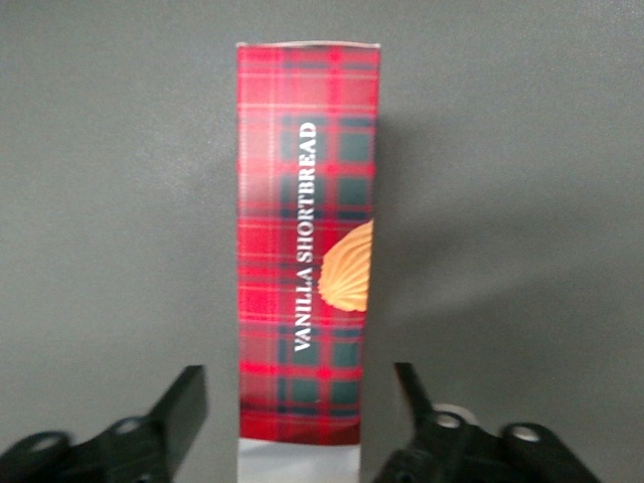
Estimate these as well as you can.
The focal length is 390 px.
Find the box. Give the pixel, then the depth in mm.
[308, 252], 116 millimeters
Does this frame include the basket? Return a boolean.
false
